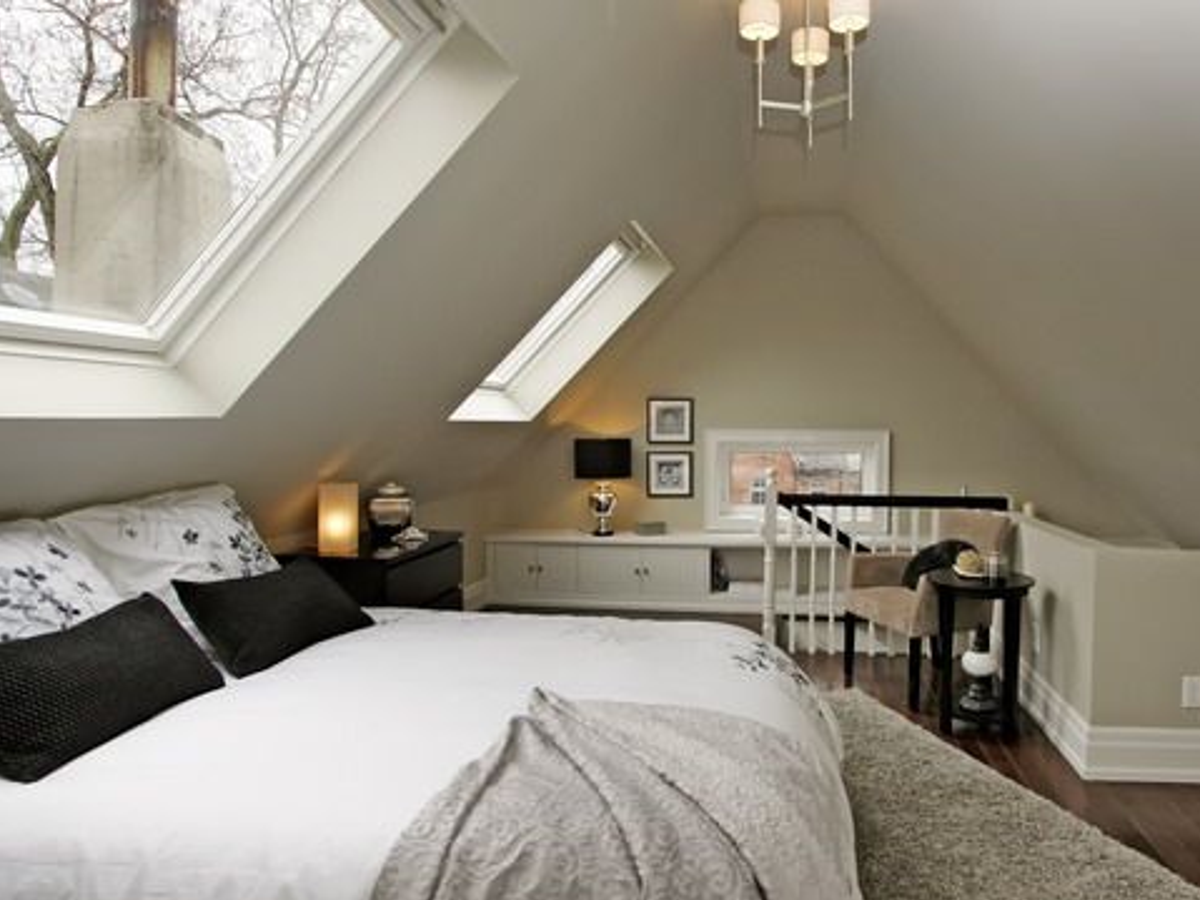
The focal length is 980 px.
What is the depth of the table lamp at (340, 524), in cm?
388.7
